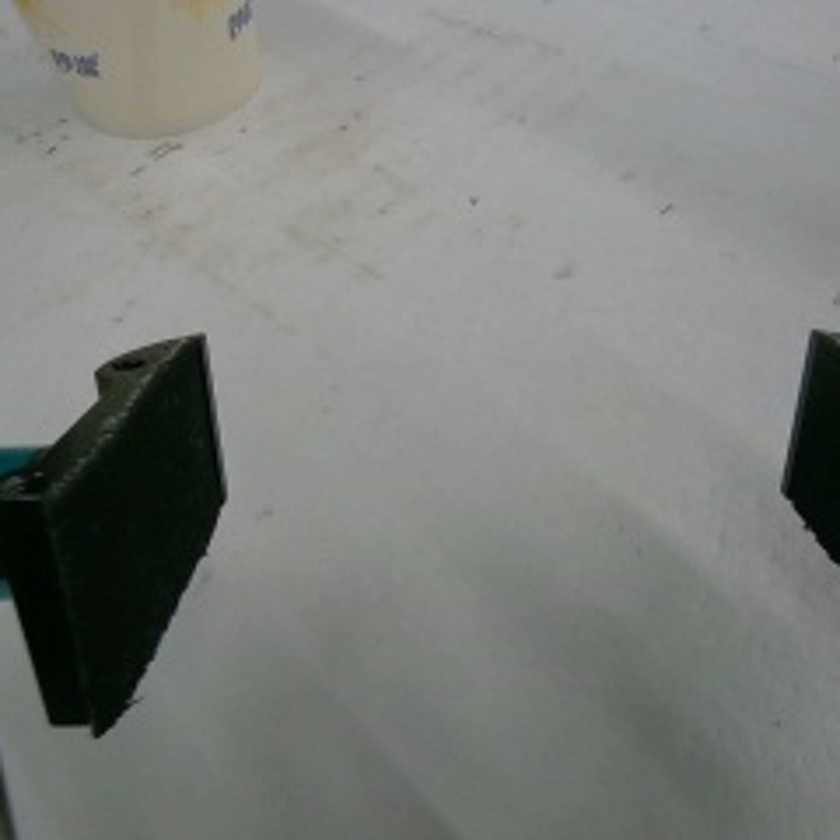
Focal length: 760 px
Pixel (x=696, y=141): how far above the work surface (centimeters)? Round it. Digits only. 0
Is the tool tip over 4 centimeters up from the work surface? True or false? False
